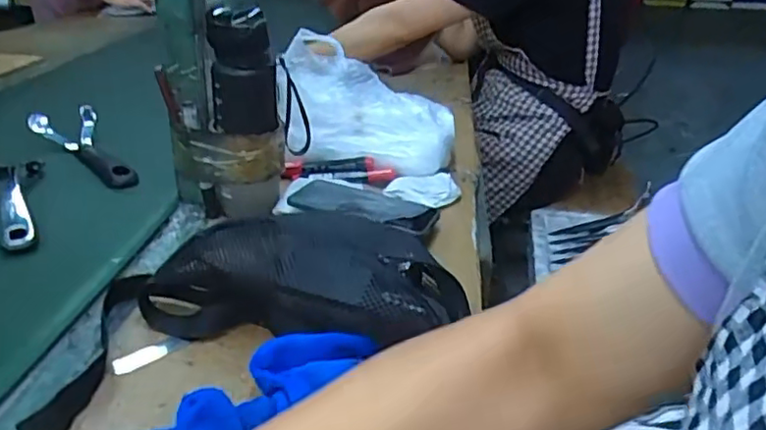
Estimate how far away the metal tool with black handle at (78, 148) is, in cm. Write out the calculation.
Edge pixels: (33, 112), (135, 186)
Actual size ≈ 17.2 cm
Apparent size = sqrt((135 - 33)^2 + (186 - 112)^2) = 126 px
Focal length ≈ 610 px
Distance from the camera = focal length * actual size / apparent size = 610 * 17.2 / 126 = 83.3 cm
